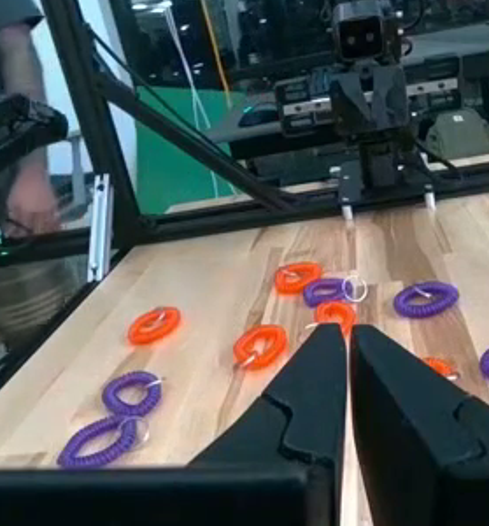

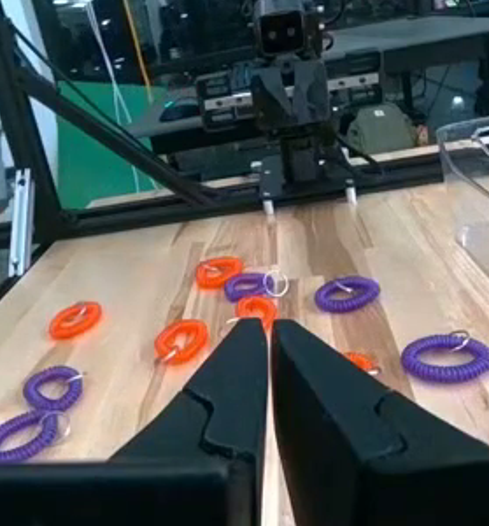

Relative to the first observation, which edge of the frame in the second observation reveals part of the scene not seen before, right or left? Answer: right
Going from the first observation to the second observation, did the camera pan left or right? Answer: right
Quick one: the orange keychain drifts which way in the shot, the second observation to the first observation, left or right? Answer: right
